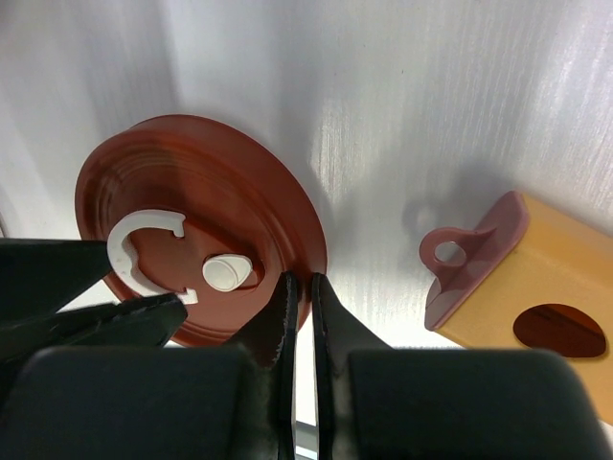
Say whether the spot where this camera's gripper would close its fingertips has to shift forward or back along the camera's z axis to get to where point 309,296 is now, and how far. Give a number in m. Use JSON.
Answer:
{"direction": "back", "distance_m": 0.032}

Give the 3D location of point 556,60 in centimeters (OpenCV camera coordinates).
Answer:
(6.6, -4.6, 9.9)

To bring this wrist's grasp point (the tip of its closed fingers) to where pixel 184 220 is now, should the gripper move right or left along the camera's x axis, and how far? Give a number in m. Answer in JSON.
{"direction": "left", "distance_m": 0.048}

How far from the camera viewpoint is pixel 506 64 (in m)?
0.103

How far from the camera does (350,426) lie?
0.118 ft

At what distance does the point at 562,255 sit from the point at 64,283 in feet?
0.579

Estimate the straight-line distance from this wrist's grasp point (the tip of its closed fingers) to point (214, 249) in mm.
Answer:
39

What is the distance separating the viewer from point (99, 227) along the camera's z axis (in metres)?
0.170

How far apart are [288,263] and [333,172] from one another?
38 millimetres

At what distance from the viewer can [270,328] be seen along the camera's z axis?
91 mm

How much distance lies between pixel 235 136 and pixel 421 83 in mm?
67

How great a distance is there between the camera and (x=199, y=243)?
151 millimetres

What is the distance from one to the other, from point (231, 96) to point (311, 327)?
0.089 metres

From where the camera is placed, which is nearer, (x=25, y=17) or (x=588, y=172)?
(x=588, y=172)

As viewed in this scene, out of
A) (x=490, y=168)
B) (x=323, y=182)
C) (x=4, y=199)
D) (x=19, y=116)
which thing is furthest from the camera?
(x=4, y=199)

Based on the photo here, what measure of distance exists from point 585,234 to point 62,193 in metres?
0.224

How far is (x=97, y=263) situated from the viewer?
6.34 inches

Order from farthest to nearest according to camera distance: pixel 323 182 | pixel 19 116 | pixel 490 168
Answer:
pixel 19 116
pixel 323 182
pixel 490 168

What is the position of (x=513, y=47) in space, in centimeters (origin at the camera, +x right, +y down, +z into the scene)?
(5.5, -5.1, 10.1)

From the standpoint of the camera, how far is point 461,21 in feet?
0.334

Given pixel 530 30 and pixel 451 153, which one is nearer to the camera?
pixel 530 30

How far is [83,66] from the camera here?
0.148 m

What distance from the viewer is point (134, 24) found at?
0.434 ft

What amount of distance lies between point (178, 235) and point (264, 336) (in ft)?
0.269

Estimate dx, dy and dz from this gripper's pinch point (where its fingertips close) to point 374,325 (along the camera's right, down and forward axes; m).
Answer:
(0.031, 0.021, 0.018)

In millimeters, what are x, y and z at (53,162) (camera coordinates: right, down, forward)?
(-126, -35, 181)

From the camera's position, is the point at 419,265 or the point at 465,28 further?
the point at 419,265
